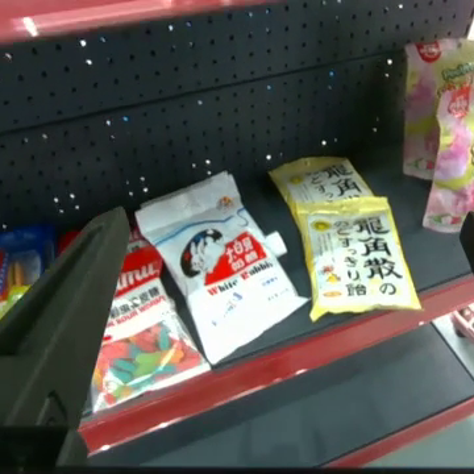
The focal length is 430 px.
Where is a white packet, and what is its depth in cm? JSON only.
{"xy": [196, 224], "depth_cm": 55.8}
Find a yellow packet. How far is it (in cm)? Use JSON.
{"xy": [358, 269], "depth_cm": 54.2}
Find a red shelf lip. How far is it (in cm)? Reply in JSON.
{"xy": [220, 386], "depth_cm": 48.6}
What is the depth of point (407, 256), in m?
0.589
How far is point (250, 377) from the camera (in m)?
0.498
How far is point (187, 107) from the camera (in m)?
0.575
